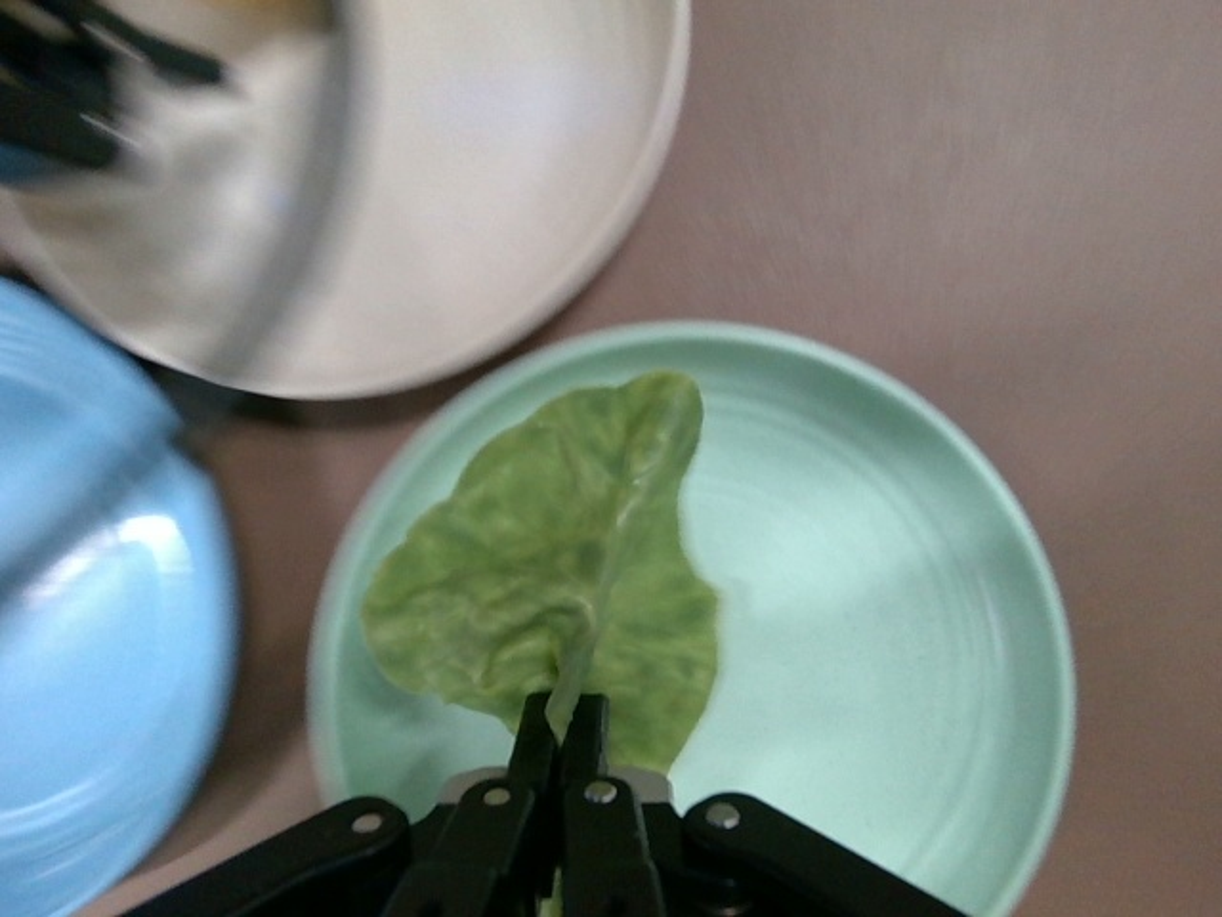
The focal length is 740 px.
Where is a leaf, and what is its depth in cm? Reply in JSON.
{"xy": [545, 577], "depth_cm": 15.3}
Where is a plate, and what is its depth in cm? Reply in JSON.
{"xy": [117, 593], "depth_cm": 22.2}
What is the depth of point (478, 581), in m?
0.156
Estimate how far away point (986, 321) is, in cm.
21.8
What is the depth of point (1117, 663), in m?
0.217
